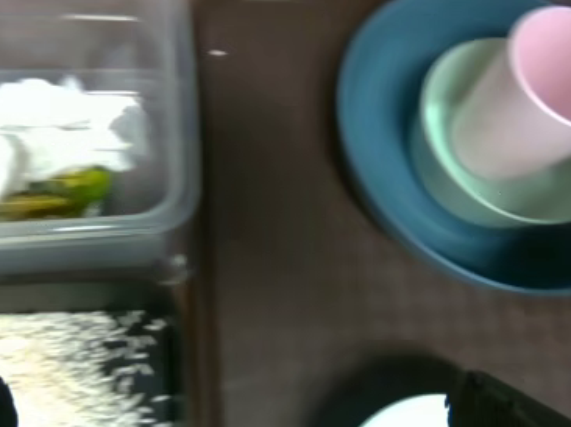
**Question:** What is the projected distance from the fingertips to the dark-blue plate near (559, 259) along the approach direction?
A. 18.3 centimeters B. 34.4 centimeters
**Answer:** A. 18.3 centimeters

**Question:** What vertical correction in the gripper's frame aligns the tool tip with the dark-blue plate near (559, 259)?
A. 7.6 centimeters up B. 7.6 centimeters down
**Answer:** B. 7.6 centimeters down

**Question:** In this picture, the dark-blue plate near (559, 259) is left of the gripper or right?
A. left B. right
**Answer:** B. right

